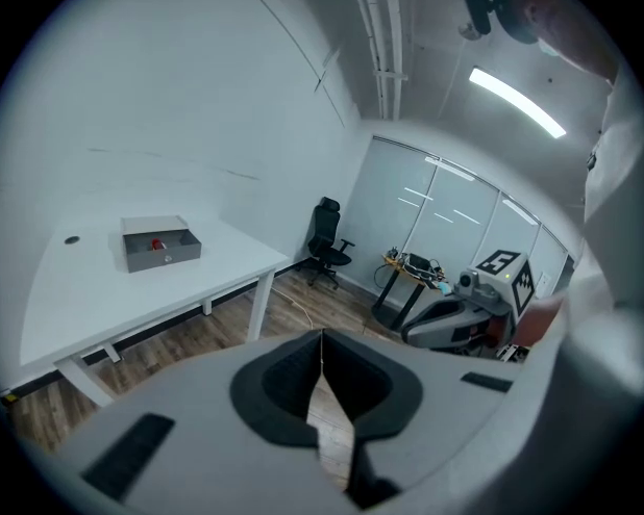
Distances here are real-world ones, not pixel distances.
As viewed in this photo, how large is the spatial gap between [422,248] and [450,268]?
22.82 inches

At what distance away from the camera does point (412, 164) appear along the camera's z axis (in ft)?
6.606

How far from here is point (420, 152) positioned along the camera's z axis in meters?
1.917

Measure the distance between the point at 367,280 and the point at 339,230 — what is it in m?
0.980

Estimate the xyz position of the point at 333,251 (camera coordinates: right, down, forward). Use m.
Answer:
(0.179, -0.094, 2.335)

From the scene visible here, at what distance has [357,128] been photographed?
2.078 metres

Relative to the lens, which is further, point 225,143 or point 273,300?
point 273,300

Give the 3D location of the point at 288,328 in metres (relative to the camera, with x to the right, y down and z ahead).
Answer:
(-0.303, 0.640, 1.330)

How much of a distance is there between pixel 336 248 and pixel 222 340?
213.1 centimetres

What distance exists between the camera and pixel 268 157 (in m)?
0.966

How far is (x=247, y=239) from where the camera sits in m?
0.729

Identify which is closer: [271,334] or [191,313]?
[191,313]

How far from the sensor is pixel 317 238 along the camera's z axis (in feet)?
6.914

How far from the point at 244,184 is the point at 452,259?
2.828m

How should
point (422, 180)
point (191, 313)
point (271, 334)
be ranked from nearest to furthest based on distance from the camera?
point (191, 313), point (271, 334), point (422, 180)

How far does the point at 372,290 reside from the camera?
2601mm

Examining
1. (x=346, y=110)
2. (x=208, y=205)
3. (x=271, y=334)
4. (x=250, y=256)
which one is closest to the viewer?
(x=250, y=256)

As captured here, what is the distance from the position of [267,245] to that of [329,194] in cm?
135.8

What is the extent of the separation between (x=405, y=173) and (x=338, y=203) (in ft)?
3.862

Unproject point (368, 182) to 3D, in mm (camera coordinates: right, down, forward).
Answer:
(747, -1205, 2320)

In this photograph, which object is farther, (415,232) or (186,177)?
(415,232)

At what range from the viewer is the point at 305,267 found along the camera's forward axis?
2.485 meters

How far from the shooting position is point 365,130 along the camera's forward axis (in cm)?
211.3
